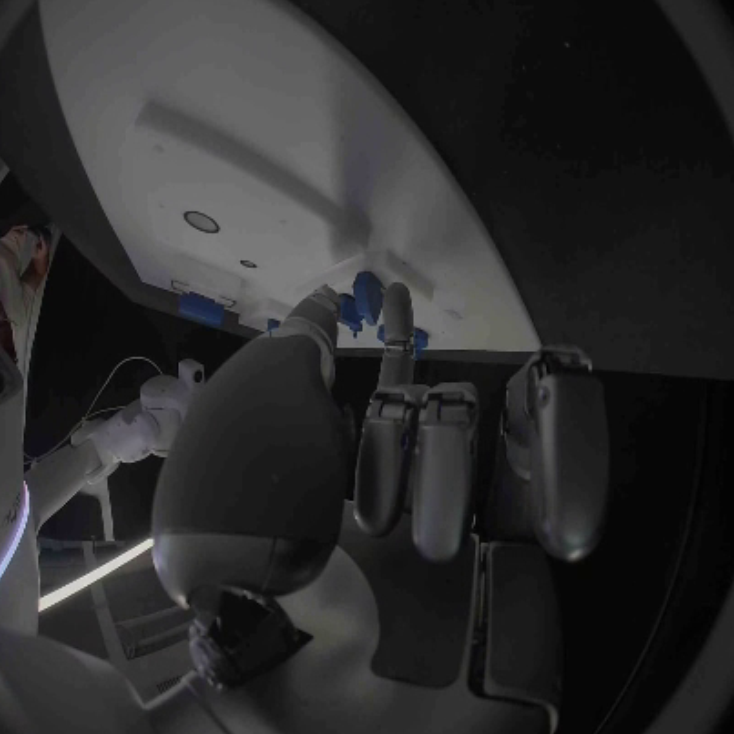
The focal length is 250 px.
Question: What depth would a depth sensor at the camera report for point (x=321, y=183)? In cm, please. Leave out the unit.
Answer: 9.3

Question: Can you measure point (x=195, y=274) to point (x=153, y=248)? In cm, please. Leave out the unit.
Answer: 4.8

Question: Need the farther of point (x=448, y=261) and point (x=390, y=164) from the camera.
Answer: point (x=448, y=261)

